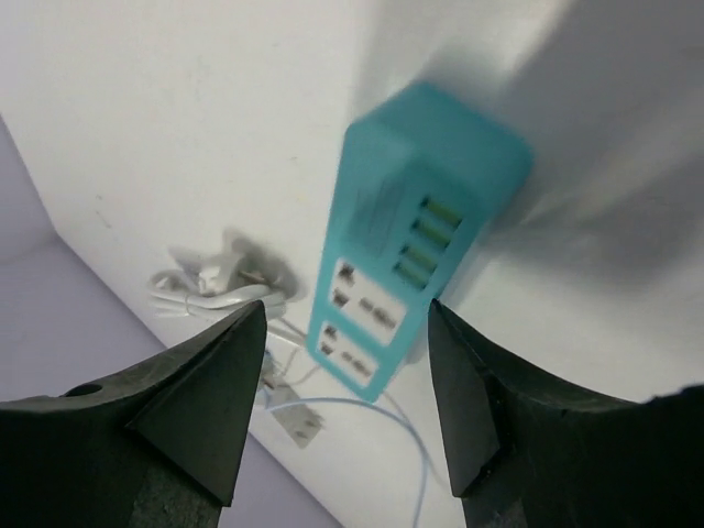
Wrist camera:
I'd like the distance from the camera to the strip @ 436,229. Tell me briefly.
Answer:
Maybe 4.9 in.
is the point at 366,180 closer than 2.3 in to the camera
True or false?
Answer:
false
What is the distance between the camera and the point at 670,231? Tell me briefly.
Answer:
About 4.6 in from the camera.
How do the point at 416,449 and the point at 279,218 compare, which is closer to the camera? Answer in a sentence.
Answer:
The point at 279,218 is nearer.
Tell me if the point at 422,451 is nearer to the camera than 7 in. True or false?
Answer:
false
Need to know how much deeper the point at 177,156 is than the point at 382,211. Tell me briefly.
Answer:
5.3 in behind.
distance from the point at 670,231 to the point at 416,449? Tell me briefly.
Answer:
Straight line: 9.3 in.
